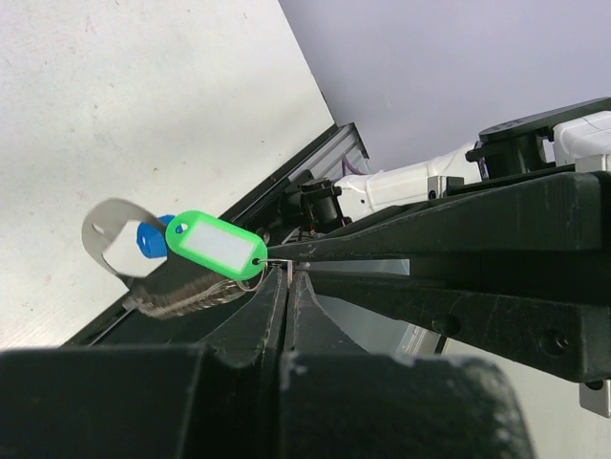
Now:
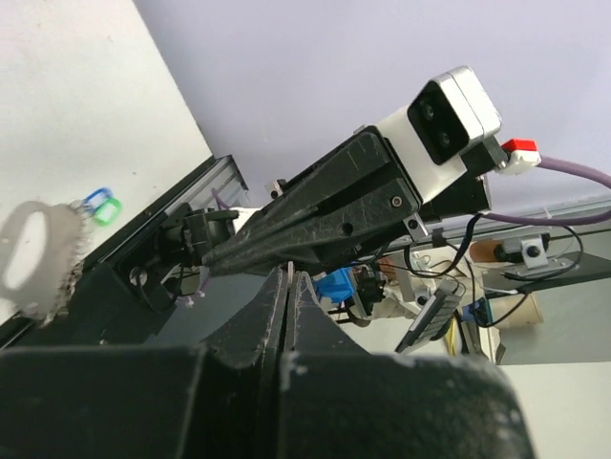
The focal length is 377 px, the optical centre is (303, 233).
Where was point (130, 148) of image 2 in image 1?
[259, 118]
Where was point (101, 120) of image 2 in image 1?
[236, 93]
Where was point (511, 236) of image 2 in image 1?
out of view
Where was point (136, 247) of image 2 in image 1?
[261, 209]
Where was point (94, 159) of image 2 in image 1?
[229, 129]
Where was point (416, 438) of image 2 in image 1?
on the gripper
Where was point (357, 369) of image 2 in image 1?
on the gripper
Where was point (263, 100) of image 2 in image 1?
[389, 65]
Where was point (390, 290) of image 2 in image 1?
hidden
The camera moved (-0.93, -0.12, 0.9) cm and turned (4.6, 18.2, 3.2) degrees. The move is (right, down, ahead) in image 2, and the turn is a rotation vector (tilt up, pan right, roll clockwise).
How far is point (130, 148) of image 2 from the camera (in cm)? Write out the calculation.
Match in image 1: (259, 118)
Lens distortion: small
Without the rotation = (259, 118) rotated by (-4.6, -18.2, -3.2) degrees = (125, 148)
Shift in x = 125 - 130 = -5 px, too small to triangulate
Estimated depth ≈ 60.0 cm
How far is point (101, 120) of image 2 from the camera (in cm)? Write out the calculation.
Match in image 1: (236, 93)
Lens distortion: small
Without the rotation = (236, 93) rotated by (-4.6, -18.2, -3.2) degrees = (96, 120)
Shift in x = 96 - 101 = -5 px, too small to triangulate
Estimated depth ≈ 55.9 cm
